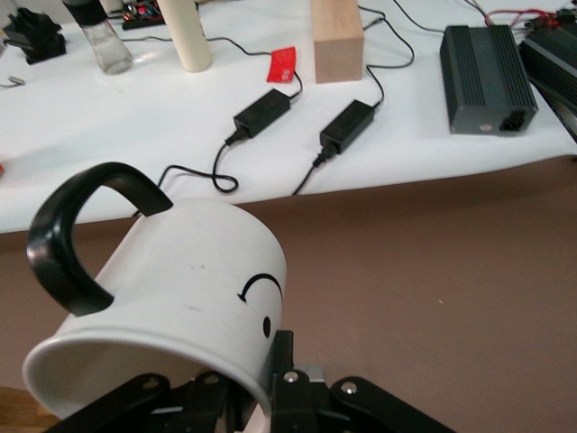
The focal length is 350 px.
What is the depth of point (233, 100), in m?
0.71
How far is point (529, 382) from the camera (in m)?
0.38
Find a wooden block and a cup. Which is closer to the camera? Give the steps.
Wooden block: pixel (337, 27), depth: about 66.5 cm
Cup: pixel (183, 302), depth: about 12.2 cm
Comparison: 12.2 < 66.5
Closer to the camera: cup
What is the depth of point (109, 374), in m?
0.16
